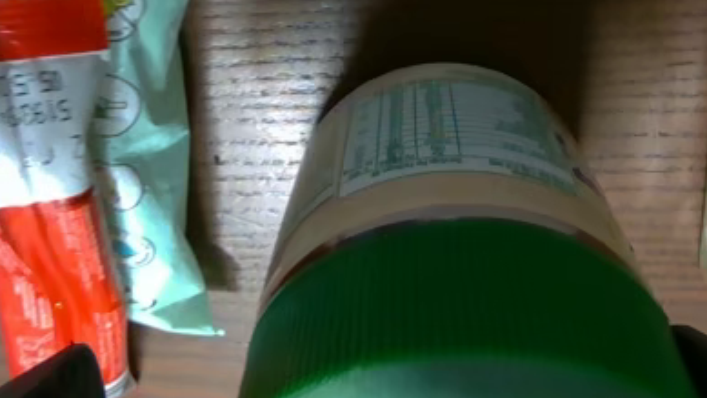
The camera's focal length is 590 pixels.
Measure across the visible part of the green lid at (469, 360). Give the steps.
True span ~ 5.4 cm
Endpoints: (248, 360), (678, 360)
Span in the image = 678 - 248 = 430 px
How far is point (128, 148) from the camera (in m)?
0.115
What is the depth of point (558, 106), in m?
0.135
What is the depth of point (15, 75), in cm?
9.1
